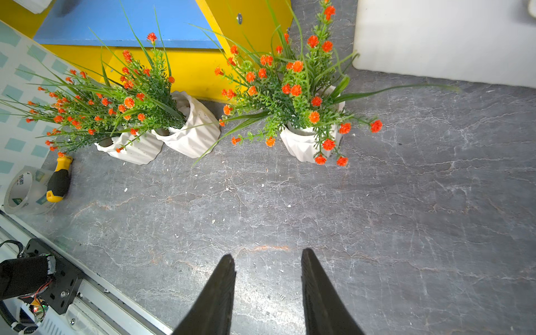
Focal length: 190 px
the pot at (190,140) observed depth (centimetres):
30.7
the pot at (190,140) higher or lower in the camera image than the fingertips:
higher
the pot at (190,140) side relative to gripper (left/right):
left
